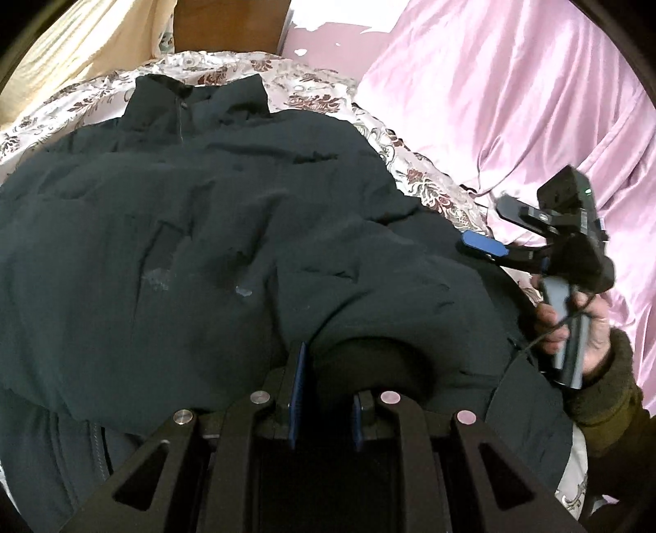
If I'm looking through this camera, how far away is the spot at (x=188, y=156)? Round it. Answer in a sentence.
The spot at (x=188, y=156) has a depth from the camera of 22cm.

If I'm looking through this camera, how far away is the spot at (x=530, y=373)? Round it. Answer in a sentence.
The spot at (x=530, y=373) has a depth from the camera of 17cm.

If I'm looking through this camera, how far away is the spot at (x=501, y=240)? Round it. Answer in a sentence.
The spot at (x=501, y=240) has a depth from the camera of 40cm.

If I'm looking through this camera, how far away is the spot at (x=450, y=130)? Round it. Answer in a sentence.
The spot at (x=450, y=130) has a depth from the camera of 57cm.

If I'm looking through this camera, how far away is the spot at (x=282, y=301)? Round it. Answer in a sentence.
The spot at (x=282, y=301) has a depth from the camera of 15cm.

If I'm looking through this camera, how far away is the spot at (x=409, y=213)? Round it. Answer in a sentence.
The spot at (x=409, y=213) has a depth from the camera of 29cm.

